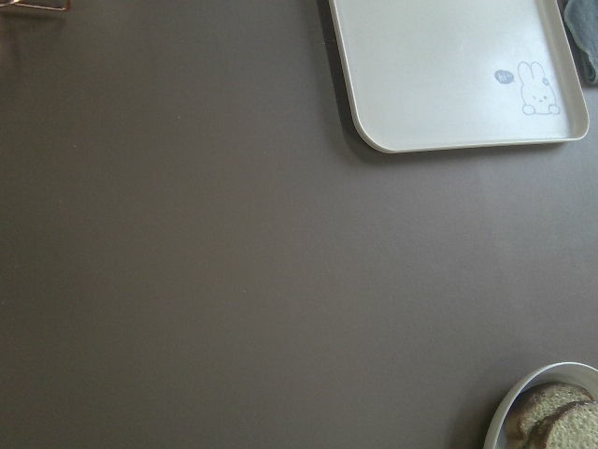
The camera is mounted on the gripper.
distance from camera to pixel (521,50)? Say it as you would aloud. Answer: forty-eight centimetres
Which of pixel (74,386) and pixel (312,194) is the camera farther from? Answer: pixel (312,194)
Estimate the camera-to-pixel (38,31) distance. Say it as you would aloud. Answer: thirty centimetres
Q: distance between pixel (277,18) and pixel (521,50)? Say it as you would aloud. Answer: twenty-nine centimetres
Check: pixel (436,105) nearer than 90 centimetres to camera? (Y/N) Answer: Y
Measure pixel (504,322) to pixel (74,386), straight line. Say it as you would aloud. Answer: thirty-six centimetres
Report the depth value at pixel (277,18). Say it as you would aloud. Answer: thirty-seven centimetres
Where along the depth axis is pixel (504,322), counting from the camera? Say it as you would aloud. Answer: forty centimetres
